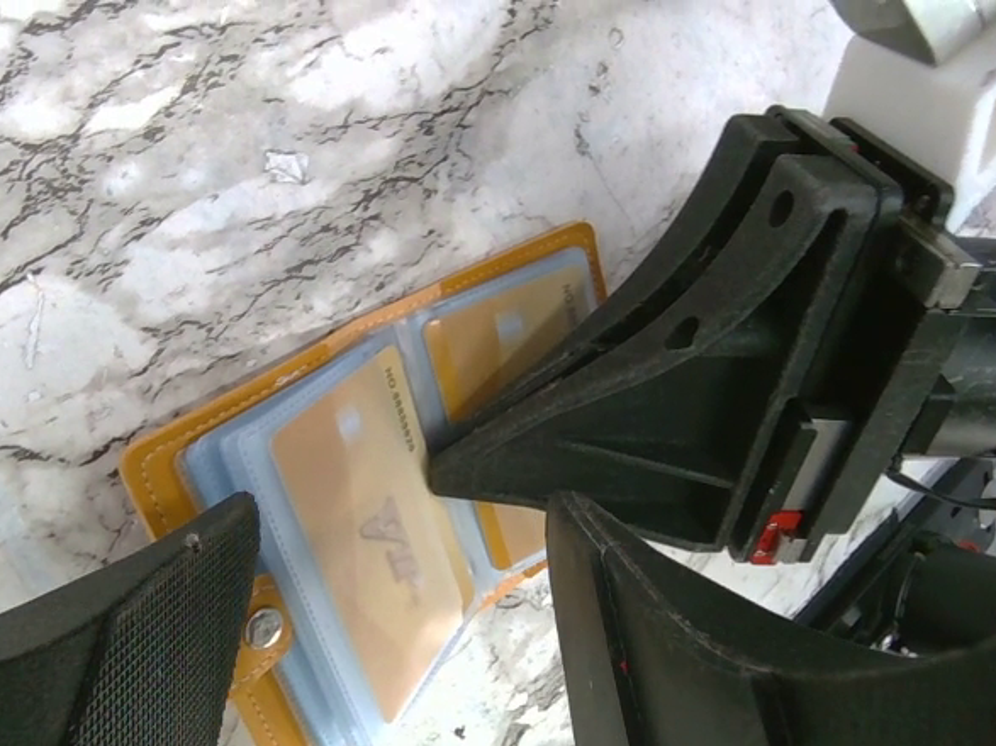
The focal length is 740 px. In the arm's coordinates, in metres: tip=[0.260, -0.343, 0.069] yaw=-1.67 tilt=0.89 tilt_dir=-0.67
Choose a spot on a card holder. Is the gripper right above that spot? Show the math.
Card holder: pixel (402, 541)
Where the gripper would land: (333, 476)
Offset right in the image: about 0.021 m
Offset up in the image: about -0.022 m
Image right, in the arm's axes = (cos(yaw), sin(yaw)) = (cos(-1.67), sin(-1.67)) = (-0.099, -0.995)
Image up, in the arm's axes = (-sin(yaw), cos(yaw)) = (0.995, -0.099)
Move = offset right * image right + offset up * image up = 0.021 * (-0.099, -0.995) + (-0.022) * (0.995, -0.099) = (-0.024, -0.019) m
Target = tip + move = (0.260, -0.343) + (-0.024, -0.019) = (0.236, -0.362) m
Length of the move = sqrt((-0.024)^2 + (-0.019)^2) = 0.031 m
Lined up (within 0.02 m)? 0.031 >= 0.02, so no
